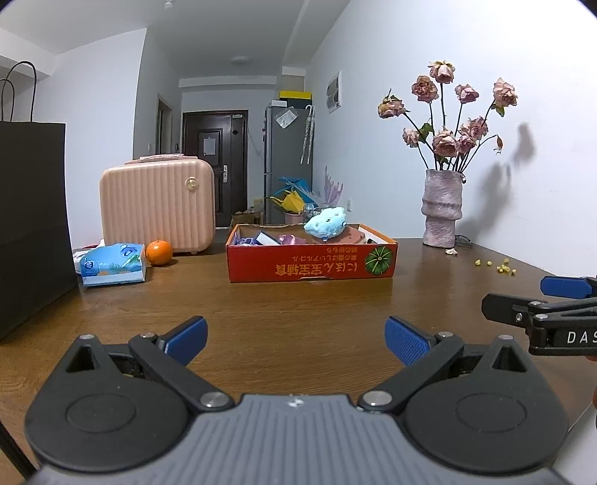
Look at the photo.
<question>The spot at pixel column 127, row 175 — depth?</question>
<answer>571 mm</answer>
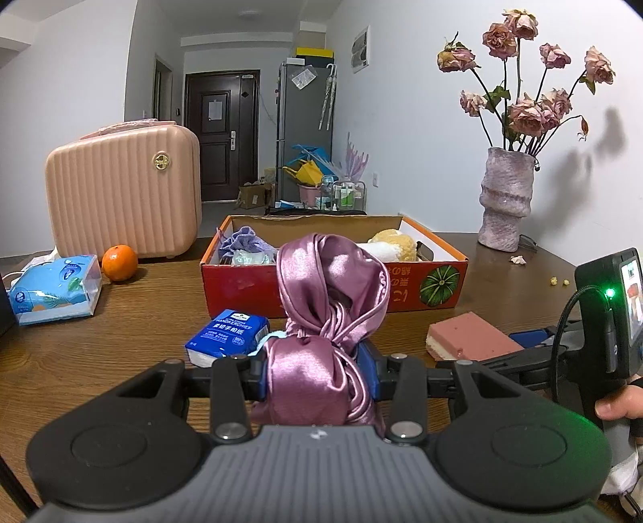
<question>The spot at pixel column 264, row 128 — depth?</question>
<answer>4277 mm</answer>
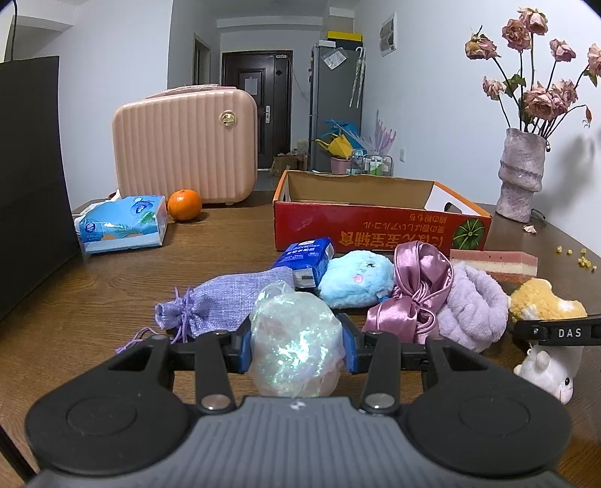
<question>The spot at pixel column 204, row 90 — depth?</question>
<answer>488 mm</answer>
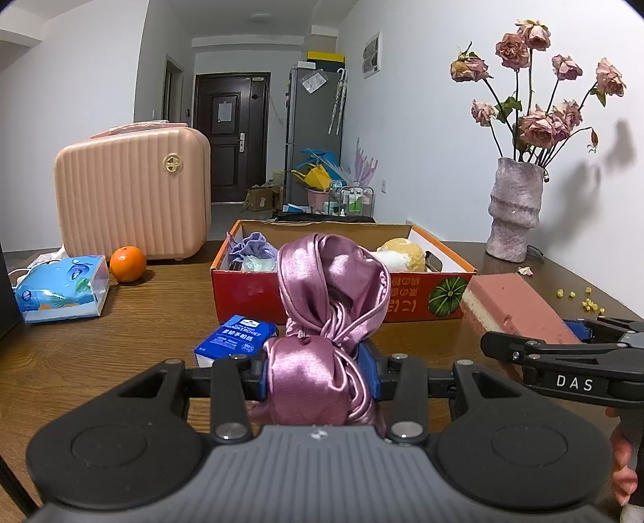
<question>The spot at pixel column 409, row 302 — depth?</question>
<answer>354 mm</answer>
